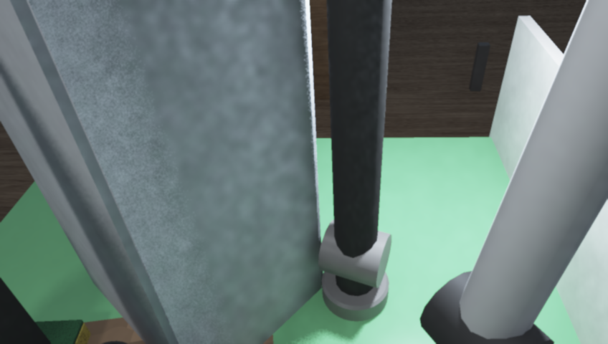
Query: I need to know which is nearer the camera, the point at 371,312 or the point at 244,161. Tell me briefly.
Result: The point at 244,161 is nearer the lens.
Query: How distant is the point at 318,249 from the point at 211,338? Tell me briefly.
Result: Around 18.8cm, point to point.
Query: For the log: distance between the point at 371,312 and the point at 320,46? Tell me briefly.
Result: Roughly 177.1cm.
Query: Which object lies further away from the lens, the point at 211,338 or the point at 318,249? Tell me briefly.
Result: The farther one is the point at 318,249.
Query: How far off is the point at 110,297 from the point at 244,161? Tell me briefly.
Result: Around 36.8cm, point to point.
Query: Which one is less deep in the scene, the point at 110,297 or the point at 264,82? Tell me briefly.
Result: The point at 264,82 is closest.
